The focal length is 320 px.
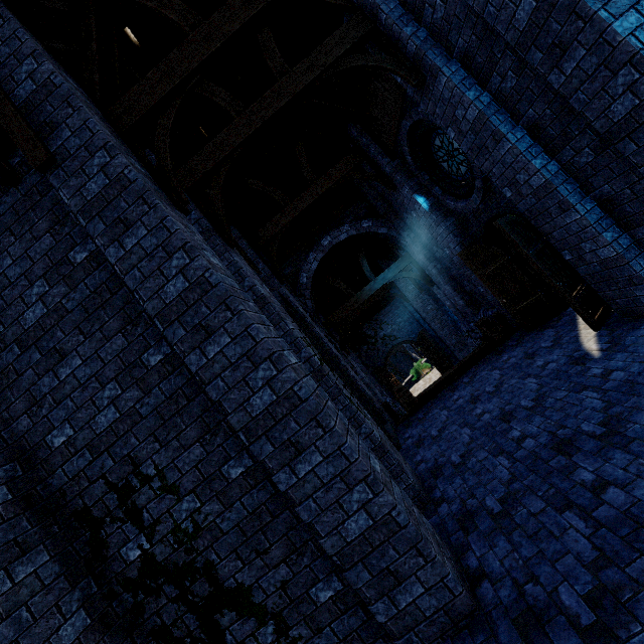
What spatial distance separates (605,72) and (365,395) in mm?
6611

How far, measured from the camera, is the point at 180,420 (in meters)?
3.60

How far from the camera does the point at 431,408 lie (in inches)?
330

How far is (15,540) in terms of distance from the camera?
10.8ft

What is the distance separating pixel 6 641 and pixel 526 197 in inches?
327

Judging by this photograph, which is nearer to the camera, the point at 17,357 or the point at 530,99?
the point at 17,357

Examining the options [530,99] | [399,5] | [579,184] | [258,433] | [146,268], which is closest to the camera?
[258,433]

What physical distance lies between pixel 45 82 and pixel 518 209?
24.7 ft

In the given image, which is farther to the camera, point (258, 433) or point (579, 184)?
point (579, 184)

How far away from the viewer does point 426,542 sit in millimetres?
3010

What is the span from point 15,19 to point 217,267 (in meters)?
3.81

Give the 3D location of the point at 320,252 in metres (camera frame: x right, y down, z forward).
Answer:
(-0.06, -2.66, 12.23)

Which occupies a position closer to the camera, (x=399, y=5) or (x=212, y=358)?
(x=212, y=358)

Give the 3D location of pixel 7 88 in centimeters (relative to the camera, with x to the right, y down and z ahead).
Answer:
(-364, -270, 372)

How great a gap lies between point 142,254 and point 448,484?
17.2 ft

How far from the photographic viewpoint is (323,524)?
310 cm

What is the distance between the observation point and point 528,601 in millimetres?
2717

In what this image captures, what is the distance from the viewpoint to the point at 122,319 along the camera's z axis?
3738mm

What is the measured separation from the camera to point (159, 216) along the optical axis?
135 inches

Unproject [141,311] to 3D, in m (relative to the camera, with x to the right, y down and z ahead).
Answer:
(-2.09, -0.12, 3.72)

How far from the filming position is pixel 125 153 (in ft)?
12.4

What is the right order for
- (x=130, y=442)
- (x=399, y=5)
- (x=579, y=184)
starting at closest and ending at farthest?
(x=130, y=442) < (x=579, y=184) < (x=399, y=5)

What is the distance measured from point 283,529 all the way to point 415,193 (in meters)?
8.45
